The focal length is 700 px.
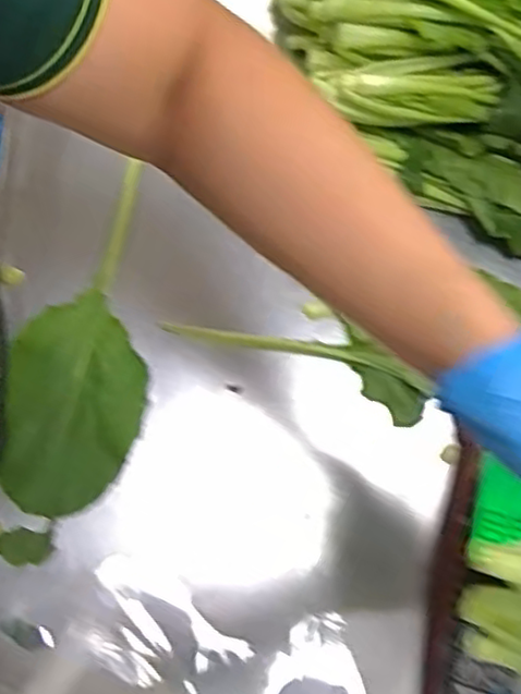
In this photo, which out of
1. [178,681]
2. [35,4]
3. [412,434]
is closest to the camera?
[35,4]

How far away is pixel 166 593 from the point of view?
0.570 meters

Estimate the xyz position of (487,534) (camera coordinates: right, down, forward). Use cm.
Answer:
(17.7, 14.6, 54.9)

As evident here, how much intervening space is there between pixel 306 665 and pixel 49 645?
0.675 ft

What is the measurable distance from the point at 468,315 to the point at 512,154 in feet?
1.268

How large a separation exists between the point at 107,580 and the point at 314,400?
233 millimetres

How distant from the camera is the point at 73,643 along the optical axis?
0.555m

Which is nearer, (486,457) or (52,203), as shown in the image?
(486,457)

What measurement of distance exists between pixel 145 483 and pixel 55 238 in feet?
0.768

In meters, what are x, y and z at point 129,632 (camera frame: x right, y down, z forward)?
(-0.106, 0.231, 0.560)

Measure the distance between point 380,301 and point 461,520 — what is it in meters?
0.327

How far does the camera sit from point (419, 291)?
286mm

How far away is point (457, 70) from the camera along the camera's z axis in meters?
0.592

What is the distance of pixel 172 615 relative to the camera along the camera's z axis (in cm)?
56.5

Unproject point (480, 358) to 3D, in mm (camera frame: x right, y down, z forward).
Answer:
(85, 5, 275)

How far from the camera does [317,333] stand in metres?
0.617

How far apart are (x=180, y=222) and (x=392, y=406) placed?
247mm

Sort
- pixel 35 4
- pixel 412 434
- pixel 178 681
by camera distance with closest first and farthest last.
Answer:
pixel 35 4 < pixel 178 681 < pixel 412 434

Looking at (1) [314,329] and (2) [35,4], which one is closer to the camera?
(2) [35,4]

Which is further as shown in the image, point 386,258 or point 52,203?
point 52,203

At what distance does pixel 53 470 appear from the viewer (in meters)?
0.586

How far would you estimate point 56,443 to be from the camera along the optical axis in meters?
0.591

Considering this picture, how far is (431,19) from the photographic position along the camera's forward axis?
56.0 cm
